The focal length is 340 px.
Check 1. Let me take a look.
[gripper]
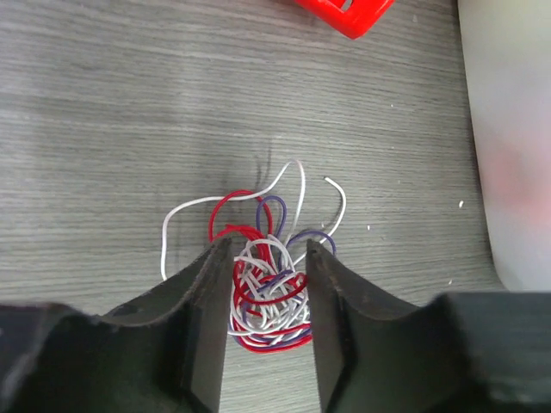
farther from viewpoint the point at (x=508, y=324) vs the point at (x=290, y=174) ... the point at (x=290, y=174)
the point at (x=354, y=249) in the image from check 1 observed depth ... 22.0 centimetres
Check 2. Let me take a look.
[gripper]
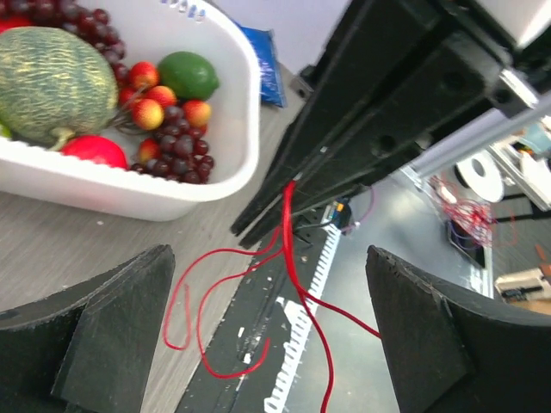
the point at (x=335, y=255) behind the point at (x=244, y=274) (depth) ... 10.9 centimetres
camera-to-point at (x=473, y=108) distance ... 13.7 centimetres
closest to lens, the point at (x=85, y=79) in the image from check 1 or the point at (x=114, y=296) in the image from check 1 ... the point at (x=85, y=79) in the image from check 1
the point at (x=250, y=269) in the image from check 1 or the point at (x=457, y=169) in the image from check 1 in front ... the point at (x=250, y=269) in the image from check 1
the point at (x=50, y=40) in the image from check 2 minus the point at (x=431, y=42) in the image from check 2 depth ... 20.2 centimetres
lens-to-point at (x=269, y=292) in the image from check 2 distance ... 48.6 centimetres
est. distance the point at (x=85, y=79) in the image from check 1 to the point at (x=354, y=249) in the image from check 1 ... 17.5 centimetres
